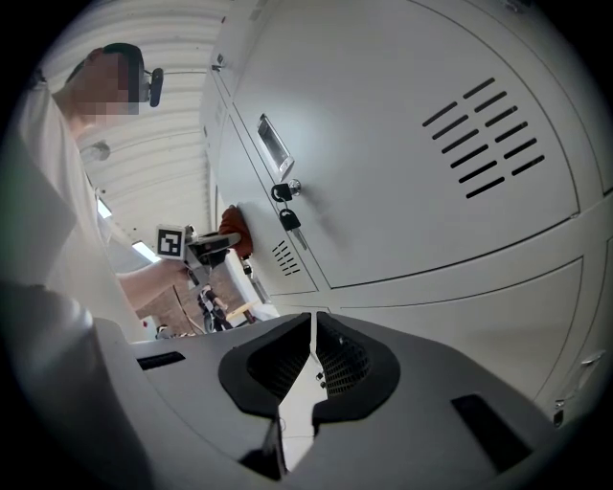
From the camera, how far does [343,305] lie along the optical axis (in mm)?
183

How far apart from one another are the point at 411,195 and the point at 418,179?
1.2cm

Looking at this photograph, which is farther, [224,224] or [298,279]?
[224,224]

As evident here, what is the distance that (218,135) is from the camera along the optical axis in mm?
313

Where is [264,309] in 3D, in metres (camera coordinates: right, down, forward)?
(-0.873, 1.291, 2.644)

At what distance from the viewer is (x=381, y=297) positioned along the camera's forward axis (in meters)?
0.13

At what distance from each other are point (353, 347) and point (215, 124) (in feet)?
1.85

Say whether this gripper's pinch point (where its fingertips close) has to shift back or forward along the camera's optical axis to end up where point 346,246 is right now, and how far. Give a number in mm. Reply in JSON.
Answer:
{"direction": "forward", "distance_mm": 40}

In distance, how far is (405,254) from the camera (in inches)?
4.09

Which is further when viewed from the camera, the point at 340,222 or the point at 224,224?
the point at 224,224

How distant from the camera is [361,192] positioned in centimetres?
11.5

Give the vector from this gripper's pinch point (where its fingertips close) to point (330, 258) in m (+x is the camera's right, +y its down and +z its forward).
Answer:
(0.033, -0.036, 0.063)

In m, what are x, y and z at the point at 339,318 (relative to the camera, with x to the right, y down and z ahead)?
(0.021, 0.051, 0.092)

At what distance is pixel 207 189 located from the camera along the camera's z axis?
2088 millimetres

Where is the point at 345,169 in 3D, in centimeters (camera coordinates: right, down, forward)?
(3.2, -6.5, 11.7)

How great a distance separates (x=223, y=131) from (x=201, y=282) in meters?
0.38

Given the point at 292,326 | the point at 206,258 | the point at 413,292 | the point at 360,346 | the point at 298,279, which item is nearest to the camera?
the point at 360,346

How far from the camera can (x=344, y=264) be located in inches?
6.18

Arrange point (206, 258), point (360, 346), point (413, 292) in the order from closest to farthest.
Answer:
point (360, 346) → point (413, 292) → point (206, 258)

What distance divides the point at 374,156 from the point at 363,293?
0.13m

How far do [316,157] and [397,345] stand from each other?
16.4 cm

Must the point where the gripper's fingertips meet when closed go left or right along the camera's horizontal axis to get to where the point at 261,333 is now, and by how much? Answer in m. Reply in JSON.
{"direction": "left", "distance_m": 0.021}

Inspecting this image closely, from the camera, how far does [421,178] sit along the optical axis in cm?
7.8

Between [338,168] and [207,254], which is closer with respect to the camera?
[338,168]

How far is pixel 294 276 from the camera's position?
251 millimetres

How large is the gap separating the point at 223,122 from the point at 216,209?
109.66 inches

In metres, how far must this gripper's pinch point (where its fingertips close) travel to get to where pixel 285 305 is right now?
0.26
